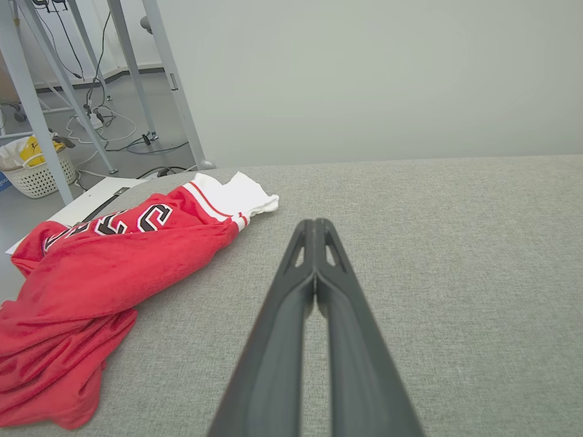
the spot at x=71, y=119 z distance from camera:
192.8 cm
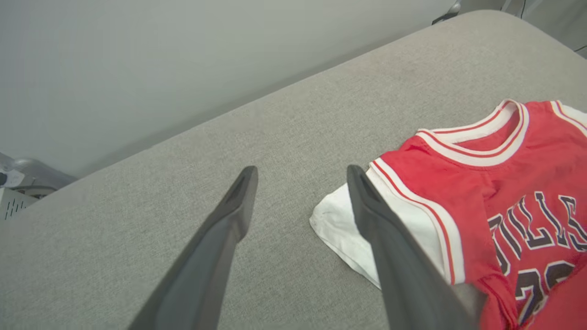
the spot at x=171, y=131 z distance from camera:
54.6 cm
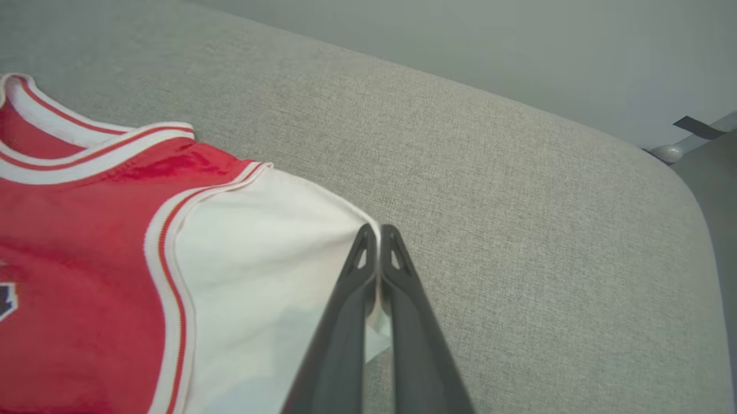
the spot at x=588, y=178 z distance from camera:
23.1 cm
